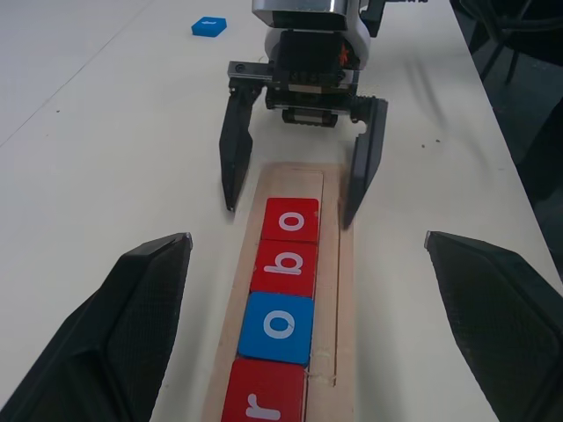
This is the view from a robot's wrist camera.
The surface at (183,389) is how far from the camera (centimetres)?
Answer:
About 15.3 centimetres from the camera.
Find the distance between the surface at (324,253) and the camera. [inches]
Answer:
Approximately 7.4 inches.
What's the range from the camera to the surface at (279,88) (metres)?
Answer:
I'd say 0.195 metres.
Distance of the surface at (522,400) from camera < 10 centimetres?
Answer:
Yes.
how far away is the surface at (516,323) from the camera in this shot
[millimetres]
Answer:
66 millimetres from the camera.
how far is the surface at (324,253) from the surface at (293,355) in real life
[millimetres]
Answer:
It comes to 59 millimetres.
